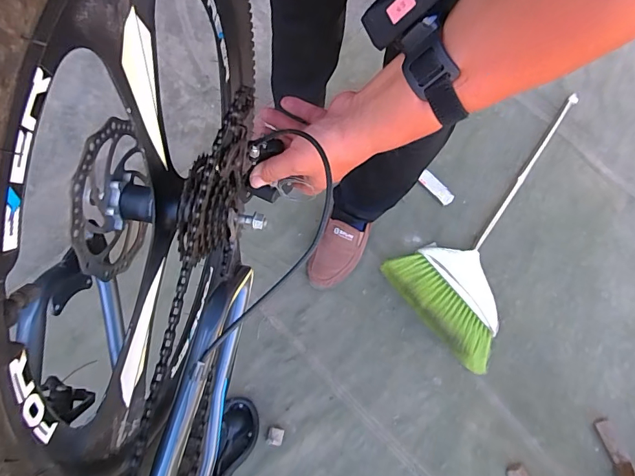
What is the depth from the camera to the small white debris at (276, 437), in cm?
79.7
